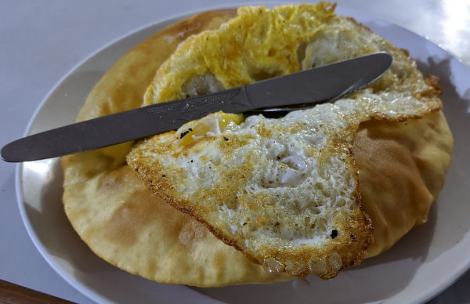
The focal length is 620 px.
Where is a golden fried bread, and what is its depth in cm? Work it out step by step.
Position in the image: (171, 229)
Opposite edges: (65, 186), (444, 170)
Span in the image = sqrt((444 - 65)**2 + (186 - 170)**2) = 379 px
Actual span ~ 19.0 cm
Distance from the camera = focal length * actual span / span in the image = 620 * 19.0 / 379 = 31.1 cm
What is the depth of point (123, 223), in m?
0.304
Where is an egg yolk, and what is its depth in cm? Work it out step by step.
Position in the image: (207, 126)
Opposite edges: (178, 137), (242, 114)
Span in the image = sqrt((242 - 178)**2 + (137 - 114)**2) = 68 px
Actual span ~ 3.5 cm
Distance from the camera = focal length * actual span / span in the image = 620 * 3.5 / 68 = 31.9 cm
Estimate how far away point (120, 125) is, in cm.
32.6
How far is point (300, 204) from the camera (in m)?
0.287
